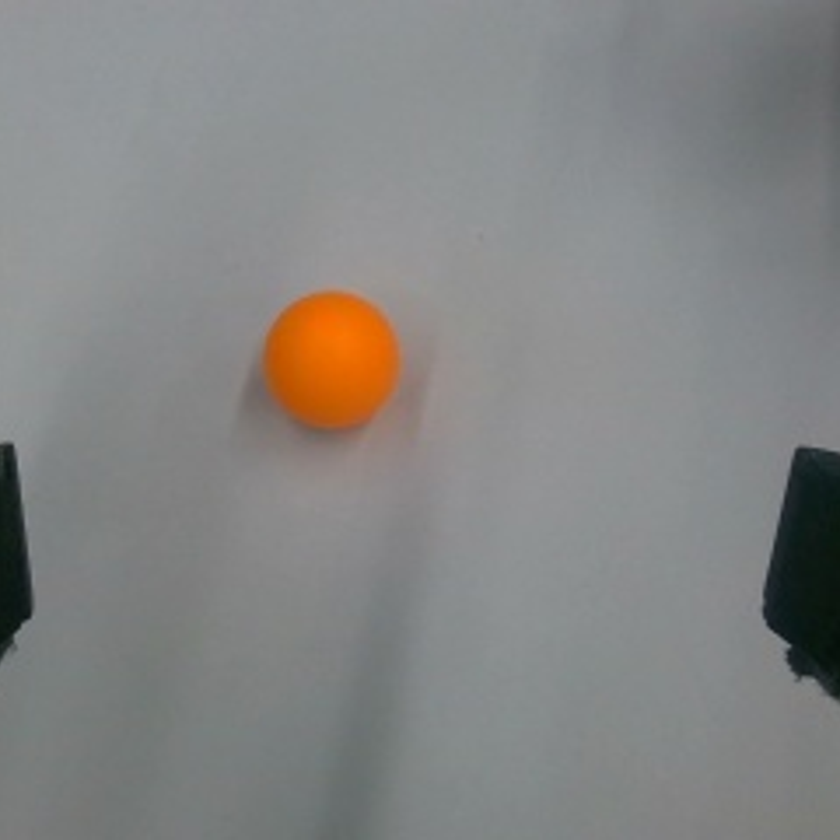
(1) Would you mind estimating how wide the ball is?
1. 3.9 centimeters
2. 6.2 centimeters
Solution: 1
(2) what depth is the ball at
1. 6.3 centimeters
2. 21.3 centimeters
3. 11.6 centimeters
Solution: 2
